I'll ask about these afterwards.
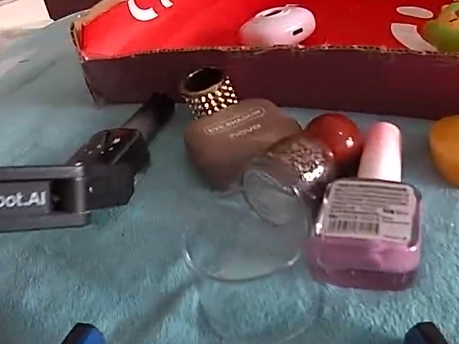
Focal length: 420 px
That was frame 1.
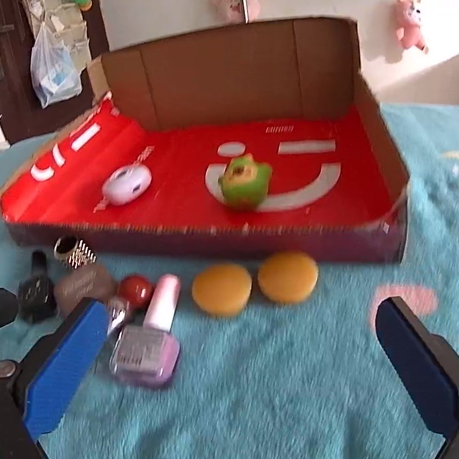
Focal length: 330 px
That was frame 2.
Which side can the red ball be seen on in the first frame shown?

Right

